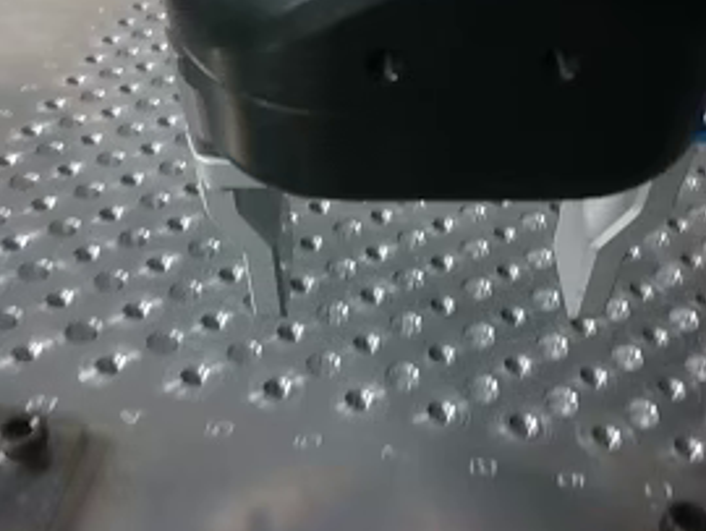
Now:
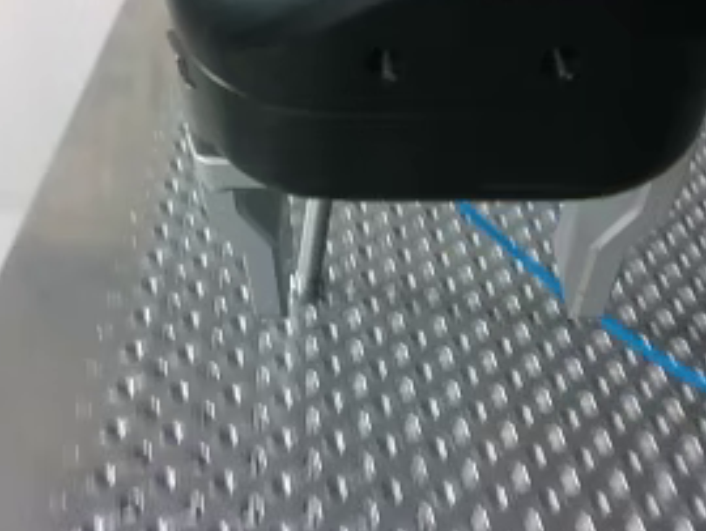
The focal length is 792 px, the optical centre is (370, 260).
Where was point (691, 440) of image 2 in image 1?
out of view
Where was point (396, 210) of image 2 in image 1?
hidden
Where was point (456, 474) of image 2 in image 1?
[398, 244]
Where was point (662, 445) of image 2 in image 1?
[678, 247]
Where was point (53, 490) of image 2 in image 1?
out of view
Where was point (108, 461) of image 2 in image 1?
out of view
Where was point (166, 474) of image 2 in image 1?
[46, 205]
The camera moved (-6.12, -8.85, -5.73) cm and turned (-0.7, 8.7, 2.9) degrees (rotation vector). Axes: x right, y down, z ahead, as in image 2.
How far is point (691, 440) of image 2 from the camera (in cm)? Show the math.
Match in image 1: out of view, so can't triangulate
Estimated depth ~ 33.6 cm
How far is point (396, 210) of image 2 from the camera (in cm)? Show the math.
Match in image 1: hidden, so can't triangulate
Estimated depth ~ 43.4 cm
